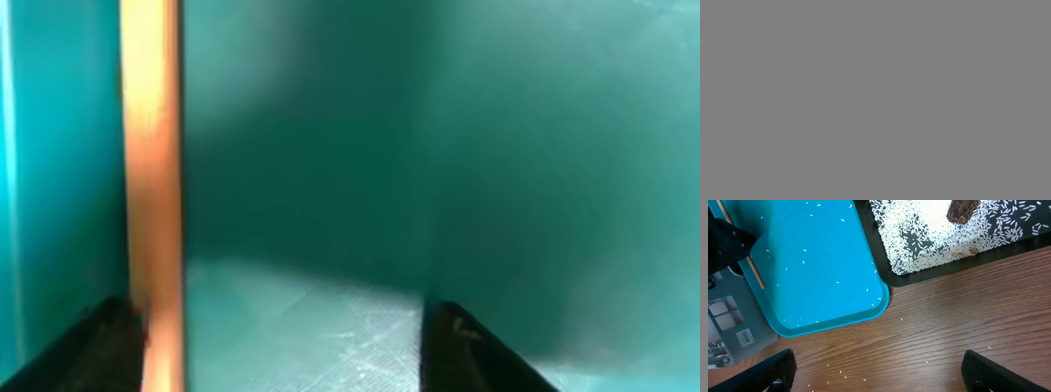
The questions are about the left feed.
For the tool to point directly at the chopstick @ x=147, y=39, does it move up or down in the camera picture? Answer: up
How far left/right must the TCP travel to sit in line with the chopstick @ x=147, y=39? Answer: left 0.018 m
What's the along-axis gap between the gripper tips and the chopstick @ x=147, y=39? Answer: about 0.013 m
